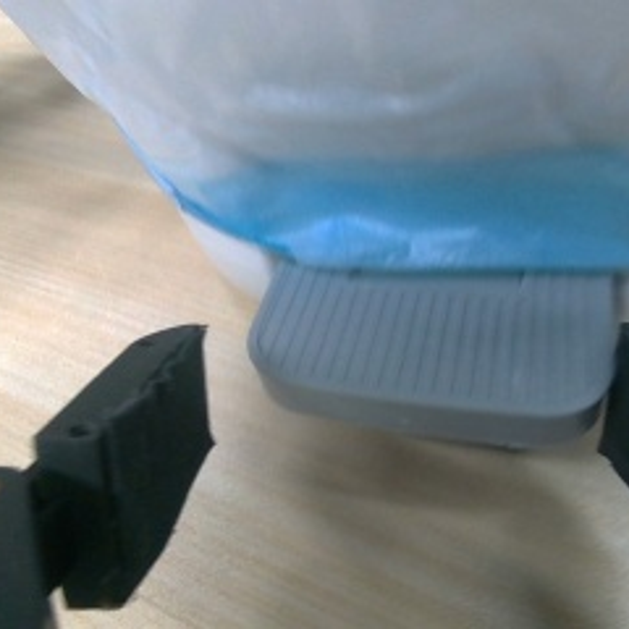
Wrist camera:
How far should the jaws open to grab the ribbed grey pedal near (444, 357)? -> Around 2.7 centimetres, I'd say.
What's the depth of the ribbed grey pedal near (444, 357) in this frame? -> About 9.1 centimetres.
